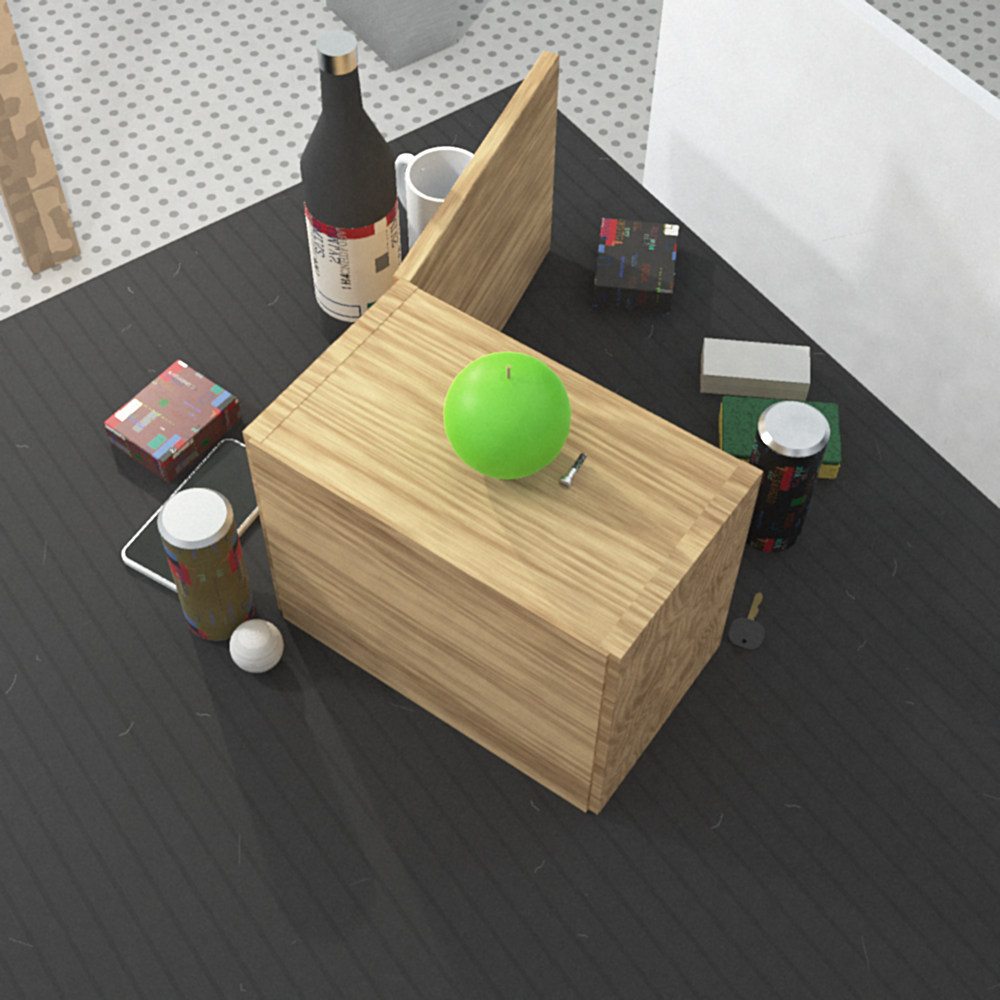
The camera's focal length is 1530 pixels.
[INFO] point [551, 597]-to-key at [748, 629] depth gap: 0.24 metres
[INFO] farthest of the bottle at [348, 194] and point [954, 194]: point [954, 194]
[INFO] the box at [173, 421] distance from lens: 1.26 metres
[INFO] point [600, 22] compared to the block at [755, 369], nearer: the block at [755, 369]
